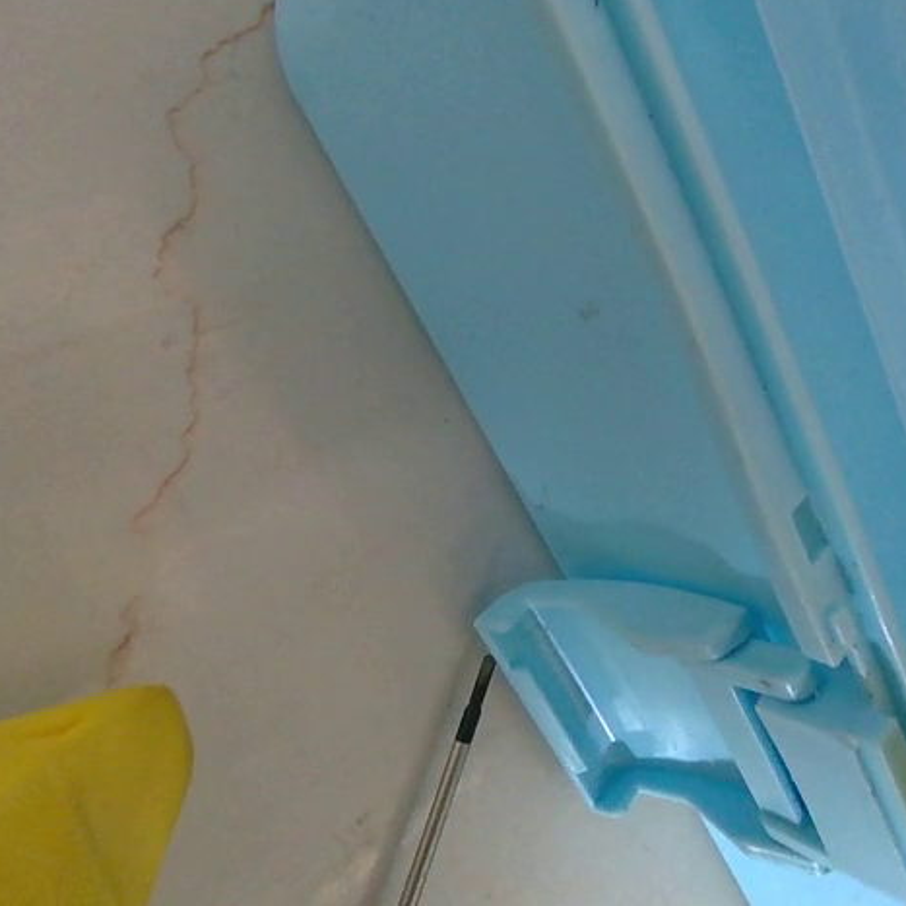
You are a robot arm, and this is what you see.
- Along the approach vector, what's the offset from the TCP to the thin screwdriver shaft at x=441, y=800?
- 2.3 centimeters
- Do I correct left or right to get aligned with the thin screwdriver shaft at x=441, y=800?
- left
